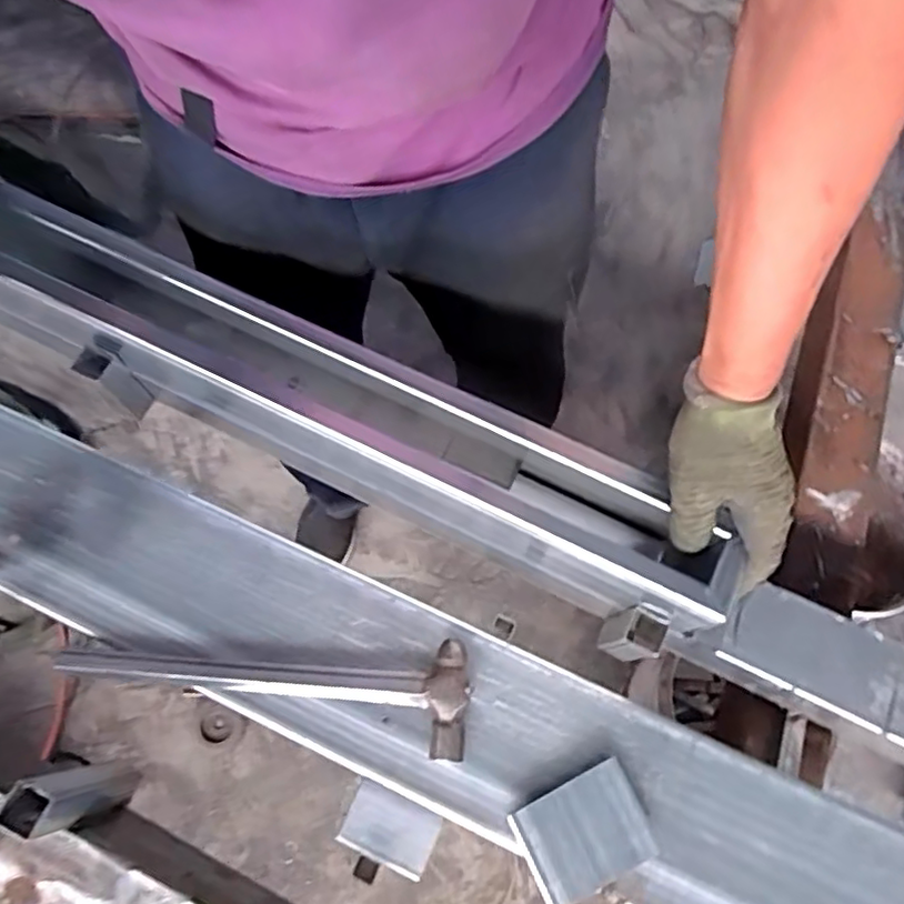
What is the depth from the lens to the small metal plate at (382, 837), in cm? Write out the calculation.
Edge pixels: (347, 809), (433, 850)
Physical size across the view ≈ 7.8 cm
Size in the image = sqrt((433 - 347)^2 + (850 - 809)^2) = 95 px
Focal length ≈ 690 px
Distance from the camera = focal length * physical size / size in the image = 690 * 7.8 / 95 = 56.7 cm
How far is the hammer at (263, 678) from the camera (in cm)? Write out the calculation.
Edge pixels: (56, 667), (466, 667)
Physical size across the view ≈ 34.7 cm
Size in the image = 466 - 56 = 410 px
Distance from the camera = focal length * physical size / size in the image = 690 * 34.7 / 410 = 58.4 cm
